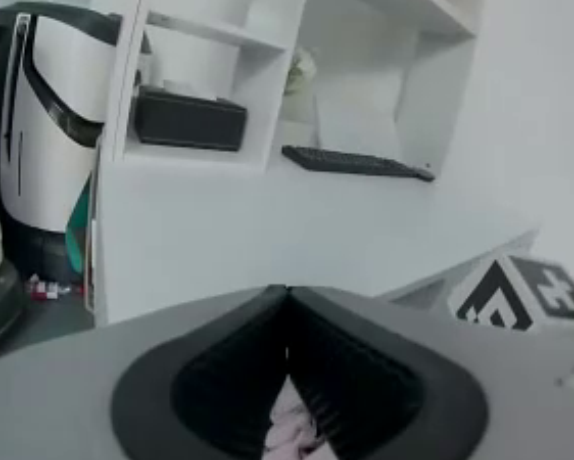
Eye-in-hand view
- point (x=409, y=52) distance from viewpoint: 975 mm
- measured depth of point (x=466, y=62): 818 mm
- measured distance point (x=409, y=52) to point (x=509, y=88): 404 mm
